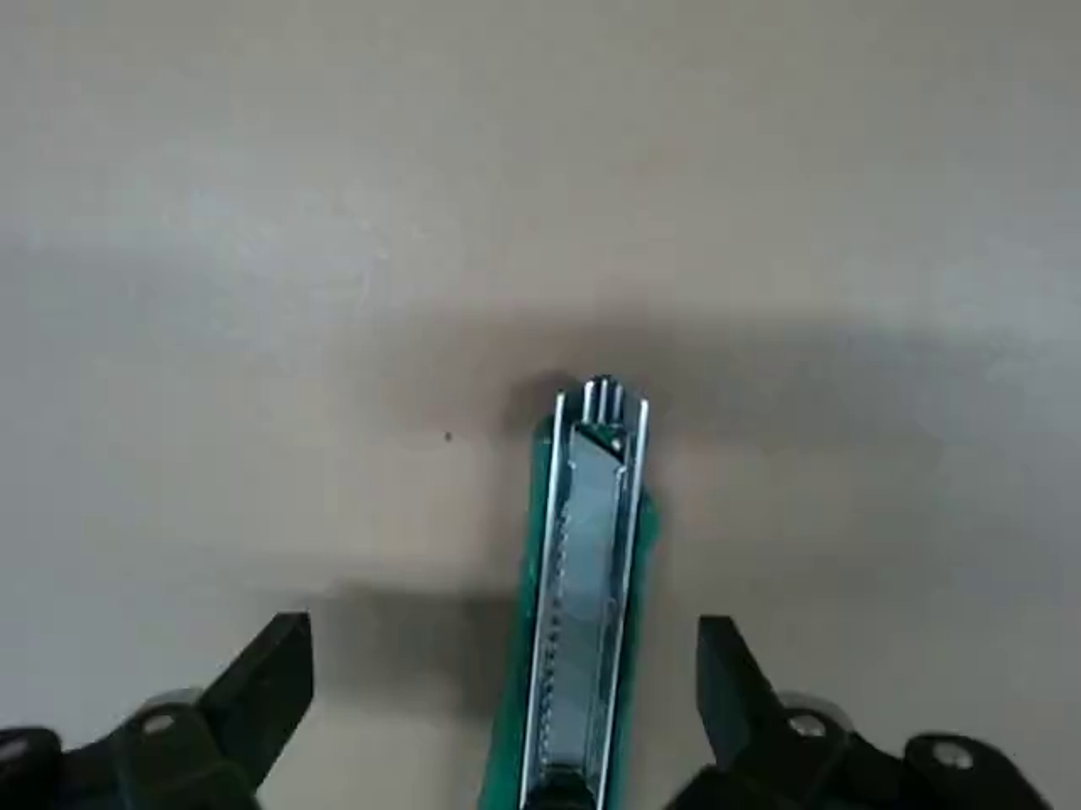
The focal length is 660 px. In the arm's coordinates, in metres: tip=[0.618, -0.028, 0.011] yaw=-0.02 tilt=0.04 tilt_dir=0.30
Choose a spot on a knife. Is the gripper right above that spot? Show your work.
Knife: pixel (583, 610)
Spot straight below the gripper: (508, 626)
Offset right in the picture ≈ 0.018 m
Offset up in the picture ≈ 0.006 m
Picture right, in the arm's axes = (cos(yaw), sin(yaw)) = (cos(-0.02), sin(-0.02)) = (1.000, -0.020)
Picture up, in the arm's axes = (-sin(yaw), cos(yaw)) = (0.020, 1.000)
Move = offset right × picture right + offset up × picture up = 0.018 × (1.000, -0.020) + 0.006 × (0.020, 1.000) = (0.018, 0.006) m
New position = tip + move = (0.618, -0.028) + (0.018, 0.006) = (0.636, -0.022) m
Length of the move = √(0.018² + 0.006²) = 0.019 m
Lined up (within 0.02 m)? 0.019 < 0.02, so yes
